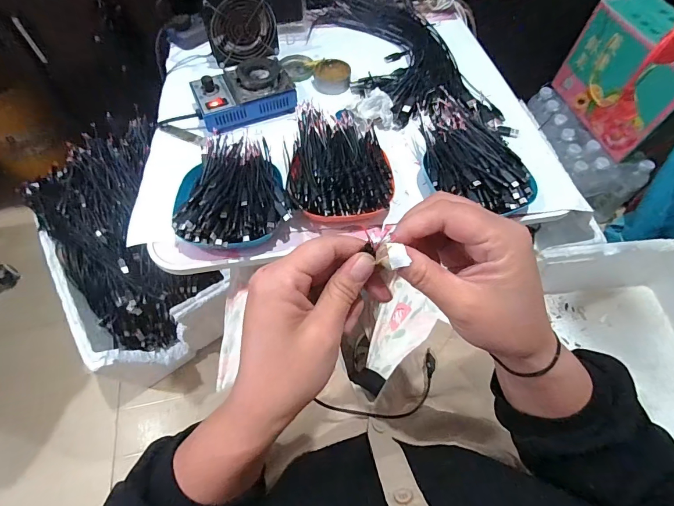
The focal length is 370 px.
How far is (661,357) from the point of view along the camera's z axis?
2.465 ft

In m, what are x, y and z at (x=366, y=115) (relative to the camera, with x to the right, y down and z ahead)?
(0.046, -0.214, 0.563)

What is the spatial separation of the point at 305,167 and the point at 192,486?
1.182ft

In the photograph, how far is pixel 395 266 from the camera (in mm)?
225

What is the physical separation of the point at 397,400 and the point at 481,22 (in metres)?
1.11

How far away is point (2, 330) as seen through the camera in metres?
0.98

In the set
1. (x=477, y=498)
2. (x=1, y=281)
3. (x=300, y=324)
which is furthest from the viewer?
(x=1, y=281)

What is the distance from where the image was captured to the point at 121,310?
788mm

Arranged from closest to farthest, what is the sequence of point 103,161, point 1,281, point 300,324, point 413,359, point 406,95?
point 300,324, point 413,359, point 406,95, point 103,161, point 1,281

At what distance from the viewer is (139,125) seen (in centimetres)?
84.8

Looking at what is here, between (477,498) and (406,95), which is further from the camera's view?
(406,95)

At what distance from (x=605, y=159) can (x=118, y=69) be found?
1.19 meters

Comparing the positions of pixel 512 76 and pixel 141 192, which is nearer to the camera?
pixel 141 192

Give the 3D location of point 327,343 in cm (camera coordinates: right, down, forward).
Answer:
(-0.5, 5.1, 21.0)

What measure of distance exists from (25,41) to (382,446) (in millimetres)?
968

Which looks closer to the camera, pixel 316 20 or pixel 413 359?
pixel 413 359

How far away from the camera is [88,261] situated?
0.79 metres

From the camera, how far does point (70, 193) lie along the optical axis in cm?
80.0

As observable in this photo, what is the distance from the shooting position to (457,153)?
0.49 m

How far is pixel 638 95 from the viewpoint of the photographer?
81.8cm

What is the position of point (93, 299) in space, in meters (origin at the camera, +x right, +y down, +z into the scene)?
(-0.517, 0.098, 0.783)

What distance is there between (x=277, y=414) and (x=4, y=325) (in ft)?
3.81

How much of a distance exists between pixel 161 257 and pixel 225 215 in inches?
4.34
